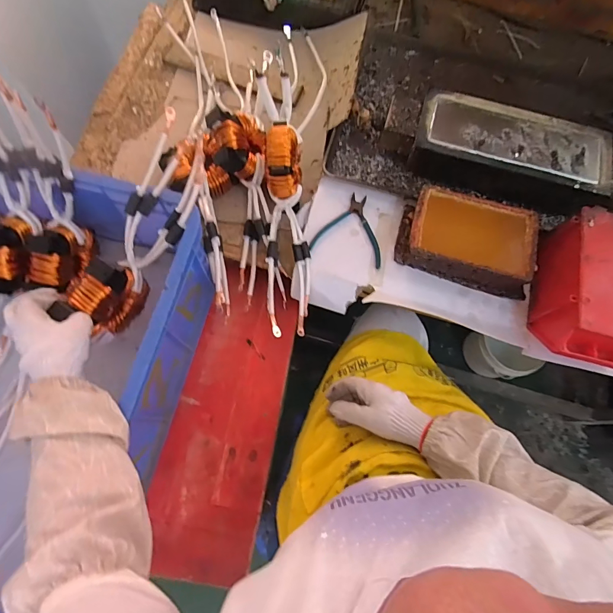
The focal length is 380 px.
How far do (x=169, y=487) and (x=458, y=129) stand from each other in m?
0.774

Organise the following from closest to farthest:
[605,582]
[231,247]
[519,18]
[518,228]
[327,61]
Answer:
[605,582]
[518,228]
[231,247]
[327,61]
[519,18]

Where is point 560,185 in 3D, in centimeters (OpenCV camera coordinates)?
(42.9, -20.4, 62.6)

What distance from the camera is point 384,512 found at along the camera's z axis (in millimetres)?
295

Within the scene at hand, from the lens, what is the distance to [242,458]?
0.624 meters

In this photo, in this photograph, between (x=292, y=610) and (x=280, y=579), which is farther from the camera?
(x=280, y=579)

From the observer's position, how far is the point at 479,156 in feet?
2.081

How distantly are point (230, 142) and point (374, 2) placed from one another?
1.914 ft

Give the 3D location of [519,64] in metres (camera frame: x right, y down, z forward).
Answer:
(0.468, -0.533, 0.814)

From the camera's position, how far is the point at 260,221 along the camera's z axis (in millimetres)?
685

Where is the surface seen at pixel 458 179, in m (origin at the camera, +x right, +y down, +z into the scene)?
(0.285, -0.239, 0.700)

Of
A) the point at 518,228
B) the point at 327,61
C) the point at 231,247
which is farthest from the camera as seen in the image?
the point at 327,61

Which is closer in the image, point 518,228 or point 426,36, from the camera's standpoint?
point 518,228

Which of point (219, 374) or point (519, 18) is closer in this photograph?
point (219, 374)

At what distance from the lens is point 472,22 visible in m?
0.877

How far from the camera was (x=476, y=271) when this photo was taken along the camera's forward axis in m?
0.621

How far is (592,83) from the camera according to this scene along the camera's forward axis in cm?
82.5

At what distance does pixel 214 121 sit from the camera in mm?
646

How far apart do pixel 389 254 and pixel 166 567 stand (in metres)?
0.602

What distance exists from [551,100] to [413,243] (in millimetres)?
521

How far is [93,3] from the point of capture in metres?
1.238

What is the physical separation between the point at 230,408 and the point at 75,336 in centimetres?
26.8

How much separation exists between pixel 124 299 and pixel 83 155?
1.135 ft
